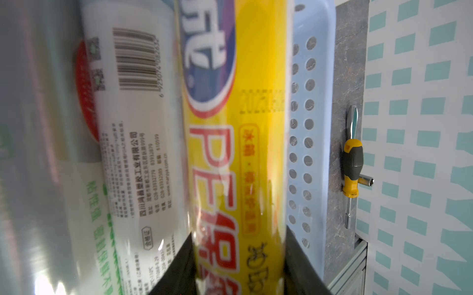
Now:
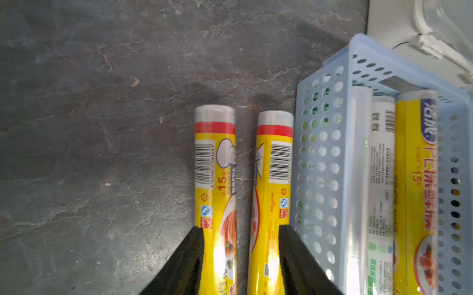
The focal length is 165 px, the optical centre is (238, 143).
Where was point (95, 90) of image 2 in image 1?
out of view
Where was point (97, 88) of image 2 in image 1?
out of view
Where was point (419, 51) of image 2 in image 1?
out of view
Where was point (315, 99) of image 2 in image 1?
out of view
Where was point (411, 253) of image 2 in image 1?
out of view
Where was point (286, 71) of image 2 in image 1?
out of view
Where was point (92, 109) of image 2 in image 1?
out of view
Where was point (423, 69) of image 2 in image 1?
out of view
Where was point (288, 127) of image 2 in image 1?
out of view
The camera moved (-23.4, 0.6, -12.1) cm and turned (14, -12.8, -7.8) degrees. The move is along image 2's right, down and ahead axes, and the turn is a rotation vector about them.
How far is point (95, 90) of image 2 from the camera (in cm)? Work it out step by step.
Match in image 1: out of view, so can't triangulate
Depth: about 14.8 cm
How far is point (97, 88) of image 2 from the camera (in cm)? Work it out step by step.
Match in image 1: out of view, so can't triangulate
Depth: about 14.8 cm
